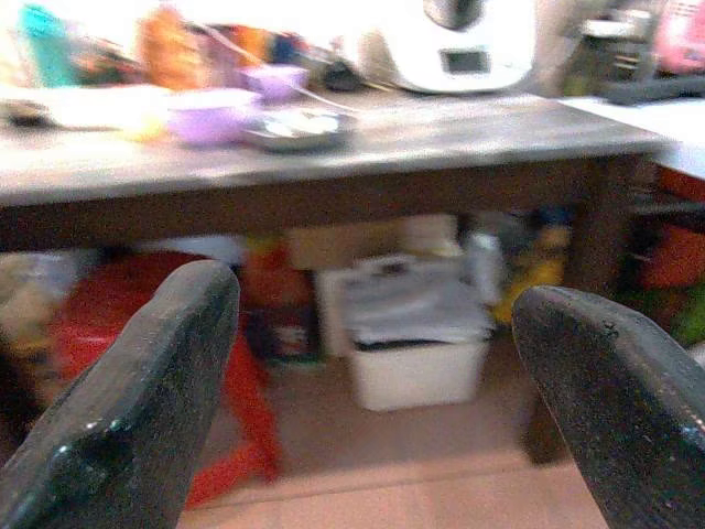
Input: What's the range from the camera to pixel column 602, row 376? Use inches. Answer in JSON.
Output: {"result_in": 2.9}
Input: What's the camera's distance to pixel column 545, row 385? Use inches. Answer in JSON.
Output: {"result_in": 3.7}
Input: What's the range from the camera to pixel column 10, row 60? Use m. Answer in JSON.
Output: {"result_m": 1.007}
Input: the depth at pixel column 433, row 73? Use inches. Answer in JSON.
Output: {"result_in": 34.9}
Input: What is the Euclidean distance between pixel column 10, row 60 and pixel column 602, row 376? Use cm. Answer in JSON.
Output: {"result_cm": 133.4}
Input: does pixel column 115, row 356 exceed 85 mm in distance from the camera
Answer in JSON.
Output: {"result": false}
